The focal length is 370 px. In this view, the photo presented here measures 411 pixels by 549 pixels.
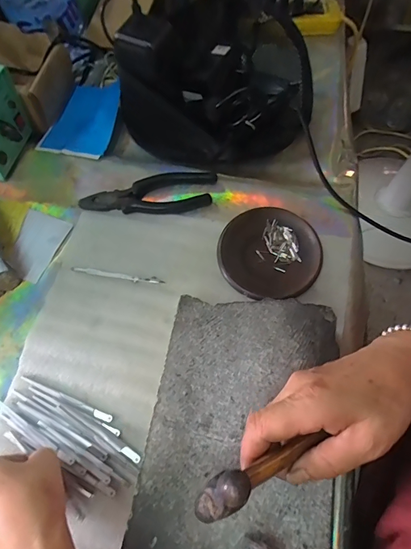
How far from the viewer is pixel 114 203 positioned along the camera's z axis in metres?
0.448

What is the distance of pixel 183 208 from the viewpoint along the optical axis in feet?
1.495

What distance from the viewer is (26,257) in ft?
1.425

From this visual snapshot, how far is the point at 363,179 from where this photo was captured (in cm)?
120.4

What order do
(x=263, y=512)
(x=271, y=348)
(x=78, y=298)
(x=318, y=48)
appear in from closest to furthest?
1. (x=263, y=512)
2. (x=271, y=348)
3. (x=78, y=298)
4. (x=318, y=48)

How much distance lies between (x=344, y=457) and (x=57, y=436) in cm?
25.7

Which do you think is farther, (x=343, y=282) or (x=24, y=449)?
(x=343, y=282)

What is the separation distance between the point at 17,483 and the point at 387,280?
0.994 m

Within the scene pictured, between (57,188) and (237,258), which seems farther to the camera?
(57,188)

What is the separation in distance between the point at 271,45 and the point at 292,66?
0.145 feet

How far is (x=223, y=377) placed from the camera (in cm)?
32.1

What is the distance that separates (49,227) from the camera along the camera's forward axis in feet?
1.467

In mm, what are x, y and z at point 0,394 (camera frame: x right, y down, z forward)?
(-209, 121, 375)

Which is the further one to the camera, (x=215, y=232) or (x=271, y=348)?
(x=215, y=232)

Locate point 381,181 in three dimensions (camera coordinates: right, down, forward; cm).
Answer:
(56.8, -30.0, 119.3)

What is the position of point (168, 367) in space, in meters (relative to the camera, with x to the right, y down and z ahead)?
(-0.032, 0.082, 0.325)

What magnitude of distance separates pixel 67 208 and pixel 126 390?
0.232 metres

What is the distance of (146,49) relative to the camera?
41.7 cm

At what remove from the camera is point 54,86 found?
19.99 inches

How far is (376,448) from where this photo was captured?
22.8 cm

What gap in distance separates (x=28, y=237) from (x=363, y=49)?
90.1cm

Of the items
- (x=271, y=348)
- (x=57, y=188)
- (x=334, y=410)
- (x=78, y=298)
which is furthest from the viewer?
(x=57, y=188)

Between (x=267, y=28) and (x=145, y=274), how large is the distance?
407mm
